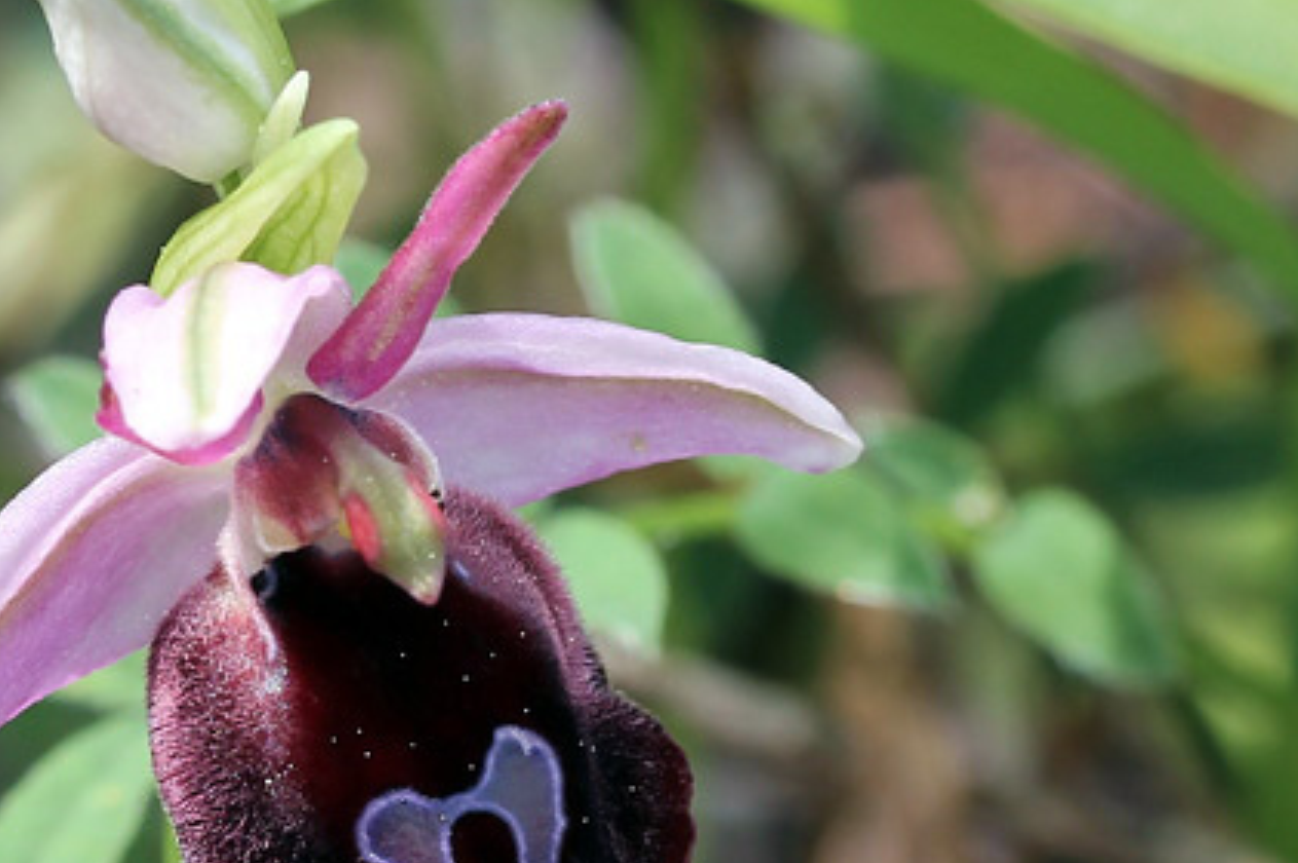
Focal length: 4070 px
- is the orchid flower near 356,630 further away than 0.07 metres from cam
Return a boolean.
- True
